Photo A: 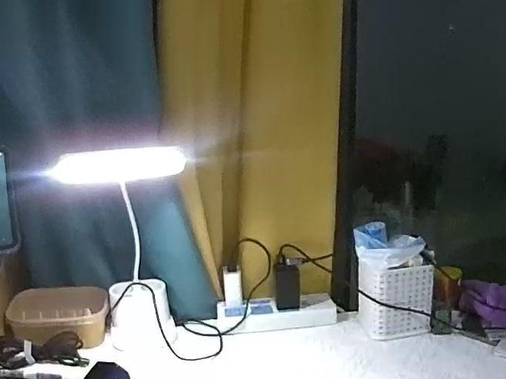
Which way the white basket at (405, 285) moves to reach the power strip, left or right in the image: left.
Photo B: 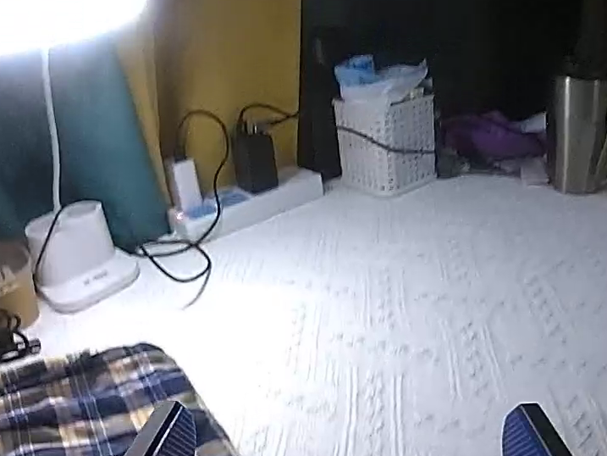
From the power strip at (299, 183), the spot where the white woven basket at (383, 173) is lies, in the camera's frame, 4.0in right, 0.4in up and 0.5in back.
